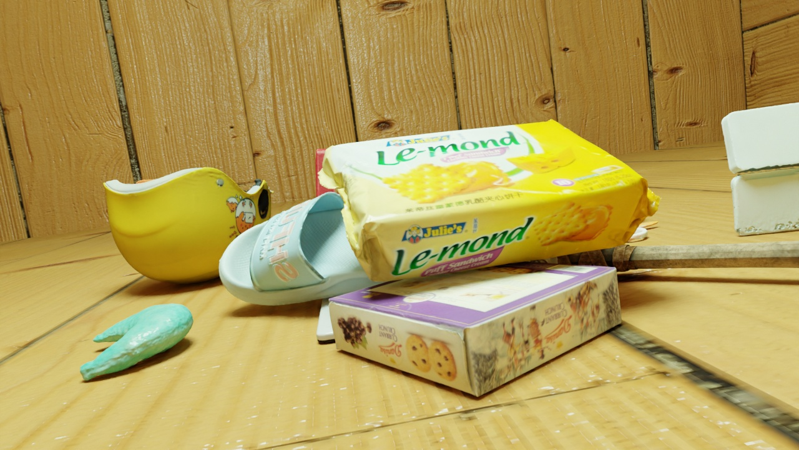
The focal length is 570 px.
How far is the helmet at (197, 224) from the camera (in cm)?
79.6
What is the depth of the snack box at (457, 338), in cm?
39.9
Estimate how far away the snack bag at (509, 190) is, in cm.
46.2
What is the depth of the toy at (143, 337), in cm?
47.5
